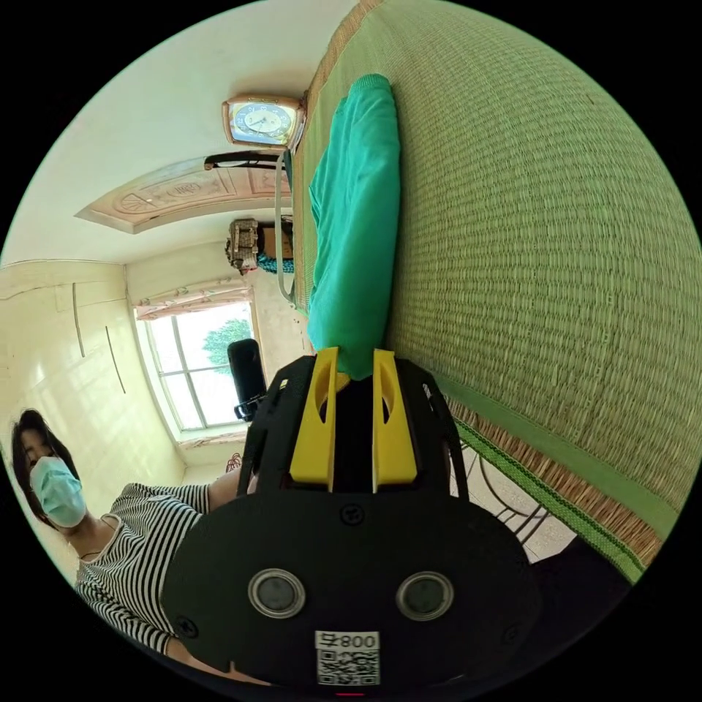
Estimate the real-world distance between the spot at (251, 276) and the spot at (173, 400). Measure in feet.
The spot at (173, 400) lies at a distance from the spot at (251, 276) of about 8.8 feet.
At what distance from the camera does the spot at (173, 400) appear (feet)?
The scene depth at the spot at (173, 400) is 9.3 feet.
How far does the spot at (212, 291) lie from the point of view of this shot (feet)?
The estimated depth of the spot at (212, 291) from the camera is 7.9 feet.
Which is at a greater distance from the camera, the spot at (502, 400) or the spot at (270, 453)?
Of the spot at (502, 400) and the spot at (270, 453), the more remote from the camera is the spot at (502, 400).
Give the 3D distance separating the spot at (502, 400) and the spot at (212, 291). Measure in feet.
Going straight from the spot at (502, 400) to the spot at (212, 291) covers 10.6 feet.
